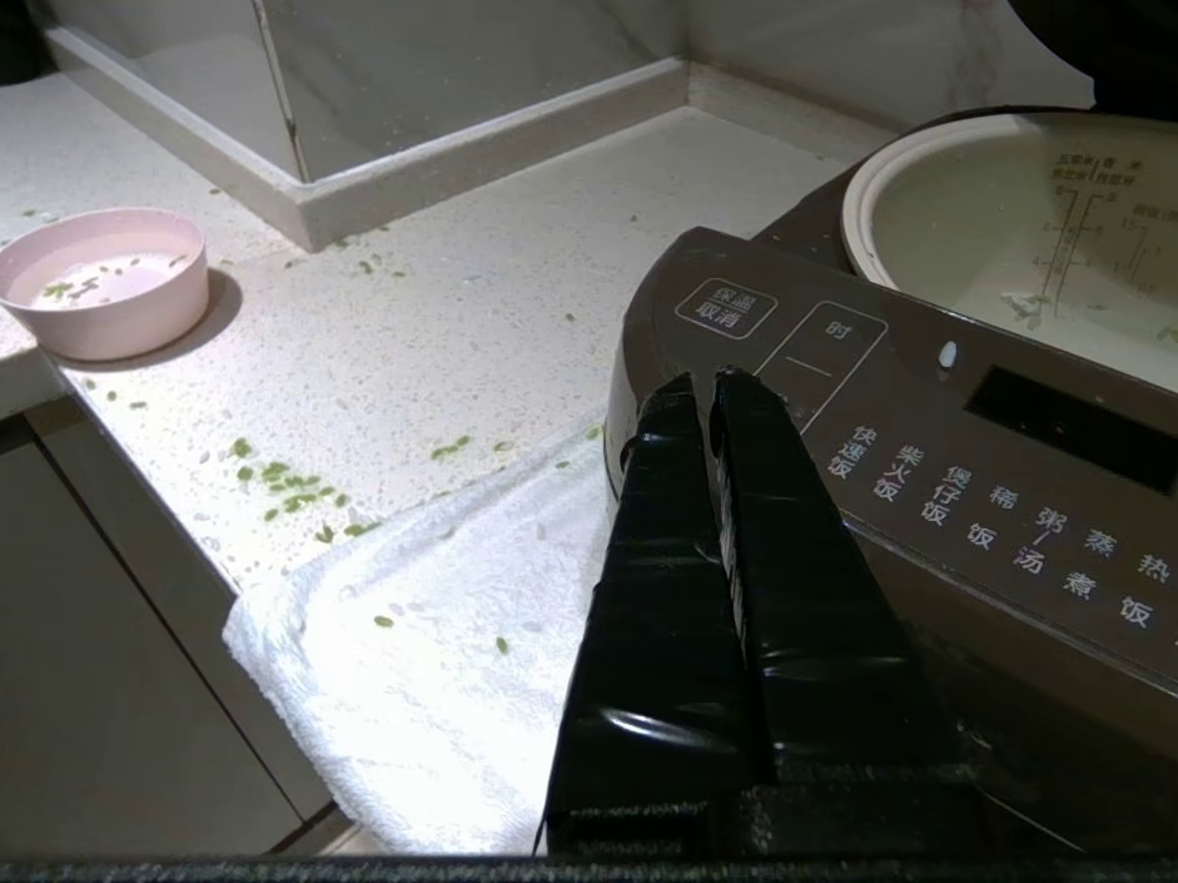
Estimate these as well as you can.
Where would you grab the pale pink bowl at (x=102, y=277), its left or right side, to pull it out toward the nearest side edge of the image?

Left.

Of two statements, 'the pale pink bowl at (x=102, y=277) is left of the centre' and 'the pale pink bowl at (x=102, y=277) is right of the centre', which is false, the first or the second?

The second.

